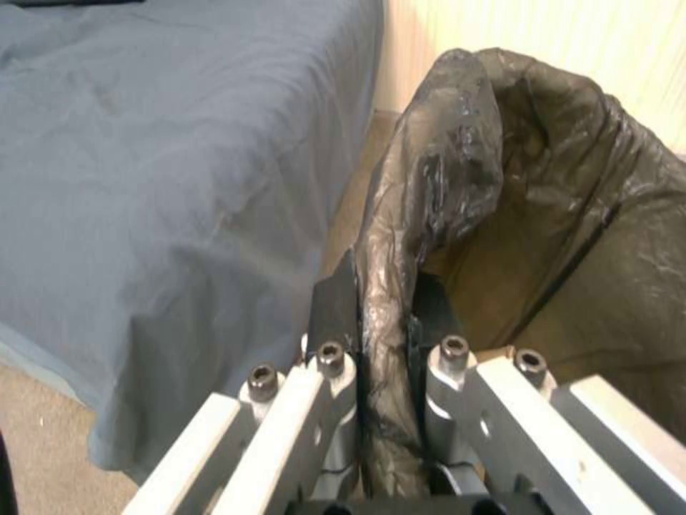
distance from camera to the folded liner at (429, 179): 0.128m
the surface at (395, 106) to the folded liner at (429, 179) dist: 0.878m
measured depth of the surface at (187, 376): 0.284m
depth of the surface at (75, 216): 0.272m
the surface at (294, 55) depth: 0.447m
